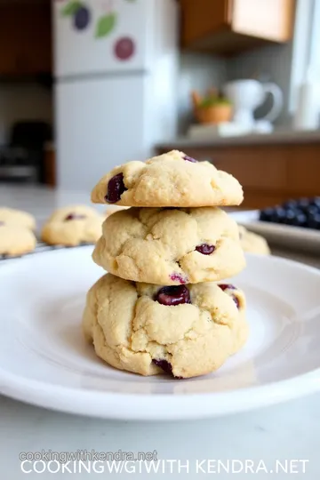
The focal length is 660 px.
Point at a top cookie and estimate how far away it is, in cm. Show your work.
Position in the image: (168, 184)
Endpoints: (97, 184), (239, 184)
Span in pixels = 239 − 97 = 142 px
Actual span ≈ 5.6 cm
Depth = focal length × actual span / span in pixels = 660 × 5.6 / 142 = 26.0 cm
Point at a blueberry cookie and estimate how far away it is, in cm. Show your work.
Position in the image: (164, 325)
Endpoints: (83, 322), (246, 331)
Span in pixels = √((246 − 83)² + (331 − 322)²) = 163 px
Actual span ≈ 6.5 cm
Depth = focal length × actual span / span in pixels = 660 × 6.5 / 163 = 26.3 cm
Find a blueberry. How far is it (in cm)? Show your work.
Position in the image: (172, 295)
Endpoints: (154, 297), (189, 294)
Span in pixels = √((189 − 154)² + (297 − 294)²) = 35 px
Actual span ≈ 1.4 cm
Depth = focal length × actual span / span in pixels = 660 × 1.4 / 35 = 26.4 cm
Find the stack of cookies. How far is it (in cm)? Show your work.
Position in the image: (168, 268)
Endpoints: (163, 372), (172, 151)
Span in pixels = √((172 − 163)² + (372 − 151)²) = 221 px
Actual span ≈ 8.8 cm
Depth = focal length × actual span / span in pixels = 660 × 8.8 / 221 = 26.3 cm
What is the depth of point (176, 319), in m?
0.258
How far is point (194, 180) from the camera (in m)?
0.256
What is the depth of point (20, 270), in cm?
32.1
